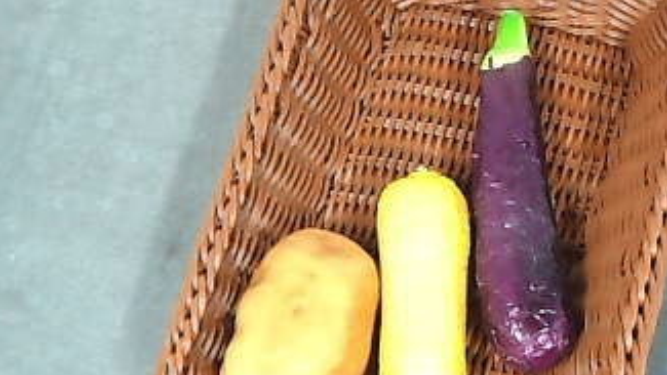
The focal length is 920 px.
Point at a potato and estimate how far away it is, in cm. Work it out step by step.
Pixel: (304, 318)
Edges: (236, 317), (367, 351)
Apparent span = √((367 - 236)² + (351 - 317)²) = 135 px
True span ≈ 5.7 cm
Distance = focal length × true span / apparent span = 920 × 5.7 / 135 = 38.8 cm
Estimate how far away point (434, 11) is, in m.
0.48
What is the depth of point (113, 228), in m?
0.47
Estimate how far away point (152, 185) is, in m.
0.47
